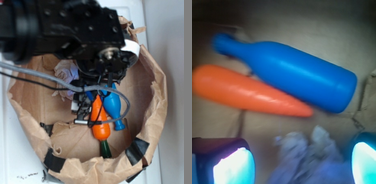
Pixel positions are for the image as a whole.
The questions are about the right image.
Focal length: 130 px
required jaw opening for the blue bottle seen at column 298, row 74: 3.1 cm
viewer distance to the blue bottle seen at column 298, row 74: 9.1 cm
the orange carrot seen at column 249, row 91 observed depth: 9.5 cm
